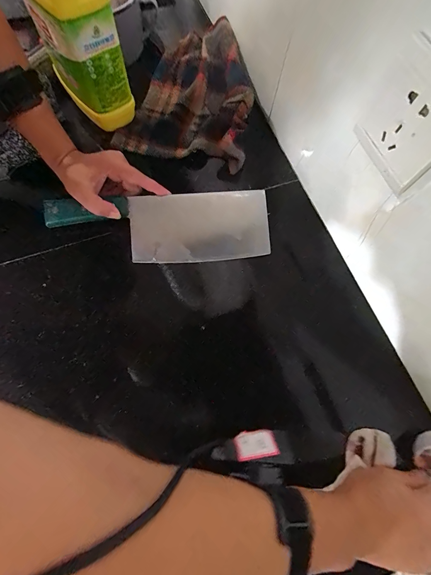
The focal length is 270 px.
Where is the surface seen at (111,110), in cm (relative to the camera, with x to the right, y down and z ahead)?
(-14.9, -25.2, 38.4)

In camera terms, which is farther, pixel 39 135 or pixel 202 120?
pixel 202 120

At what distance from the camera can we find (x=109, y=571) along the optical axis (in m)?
0.140

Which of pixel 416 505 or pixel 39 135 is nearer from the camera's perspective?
pixel 416 505

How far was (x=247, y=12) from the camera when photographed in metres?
0.414

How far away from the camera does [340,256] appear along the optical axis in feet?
1.258

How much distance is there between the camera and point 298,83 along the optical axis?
36.5 cm

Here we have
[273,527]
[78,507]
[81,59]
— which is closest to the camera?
[78,507]

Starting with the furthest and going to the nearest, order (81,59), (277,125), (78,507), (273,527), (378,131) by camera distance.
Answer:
(277,125), (81,59), (378,131), (273,527), (78,507)

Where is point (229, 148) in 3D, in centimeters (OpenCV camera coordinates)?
(2.1, -20.6, 39.8)

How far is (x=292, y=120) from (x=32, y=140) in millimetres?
355

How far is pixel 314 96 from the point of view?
0.347 metres

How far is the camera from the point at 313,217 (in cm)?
41.0

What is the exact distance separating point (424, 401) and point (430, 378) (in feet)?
0.118

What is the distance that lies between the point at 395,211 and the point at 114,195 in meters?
0.341

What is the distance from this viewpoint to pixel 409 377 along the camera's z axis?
0.331m

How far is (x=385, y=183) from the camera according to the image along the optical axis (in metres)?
0.276

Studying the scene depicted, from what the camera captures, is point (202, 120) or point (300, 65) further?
point (202, 120)

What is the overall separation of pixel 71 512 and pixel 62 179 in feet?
1.188

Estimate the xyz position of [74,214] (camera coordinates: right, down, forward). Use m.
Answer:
(-0.187, -0.097, 0.357)

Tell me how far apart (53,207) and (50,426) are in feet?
0.953

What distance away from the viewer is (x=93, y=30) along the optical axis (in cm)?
30.2

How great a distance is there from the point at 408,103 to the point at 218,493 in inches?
13.51
